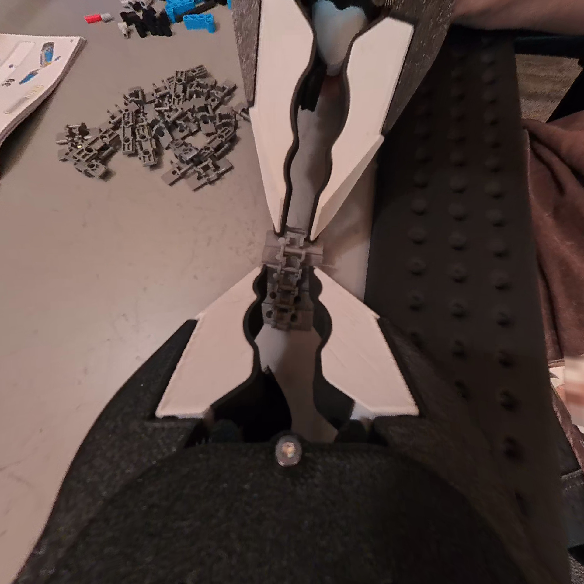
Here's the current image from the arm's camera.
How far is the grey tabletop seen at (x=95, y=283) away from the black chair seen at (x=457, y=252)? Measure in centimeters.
Straight line: 24.5 cm.
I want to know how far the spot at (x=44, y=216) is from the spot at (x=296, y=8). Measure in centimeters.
Somewhere around 22.6 cm.
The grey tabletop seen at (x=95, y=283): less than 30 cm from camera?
yes
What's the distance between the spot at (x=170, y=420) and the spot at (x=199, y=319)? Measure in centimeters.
Around 3.9 cm, point to point.
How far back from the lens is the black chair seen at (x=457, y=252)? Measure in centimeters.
It's 15.1 cm away.
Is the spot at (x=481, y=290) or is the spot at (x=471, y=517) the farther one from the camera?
The spot at (x=481, y=290) lies farther out.
